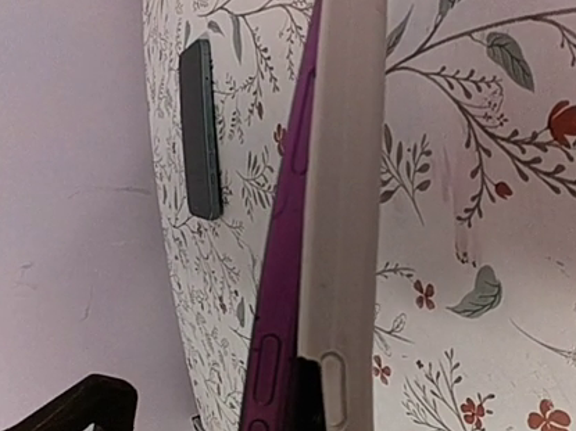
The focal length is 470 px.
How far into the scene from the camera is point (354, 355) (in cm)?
7.0

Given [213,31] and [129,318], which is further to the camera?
[129,318]

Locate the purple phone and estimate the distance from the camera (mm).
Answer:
(279, 322), 73 mm

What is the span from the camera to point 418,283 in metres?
0.176

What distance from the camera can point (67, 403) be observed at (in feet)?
0.389

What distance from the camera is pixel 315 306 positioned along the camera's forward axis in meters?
0.071

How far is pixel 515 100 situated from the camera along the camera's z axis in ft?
0.407

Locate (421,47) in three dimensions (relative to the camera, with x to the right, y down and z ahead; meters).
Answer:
(0.046, -0.060, 0.156)

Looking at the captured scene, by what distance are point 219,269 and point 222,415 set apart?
21.4 centimetres

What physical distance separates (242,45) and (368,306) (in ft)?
0.861

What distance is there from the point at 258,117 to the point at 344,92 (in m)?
0.217

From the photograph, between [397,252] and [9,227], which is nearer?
[397,252]

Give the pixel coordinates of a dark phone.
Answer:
(200,128)

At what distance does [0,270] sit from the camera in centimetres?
58.4

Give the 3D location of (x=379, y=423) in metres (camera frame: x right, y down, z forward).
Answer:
(0.044, 0.104, 0.217)

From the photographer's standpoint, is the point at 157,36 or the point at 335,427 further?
the point at 157,36

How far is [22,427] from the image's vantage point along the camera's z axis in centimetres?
11.5

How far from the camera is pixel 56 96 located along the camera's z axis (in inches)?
23.99

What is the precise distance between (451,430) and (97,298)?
1.939 ft
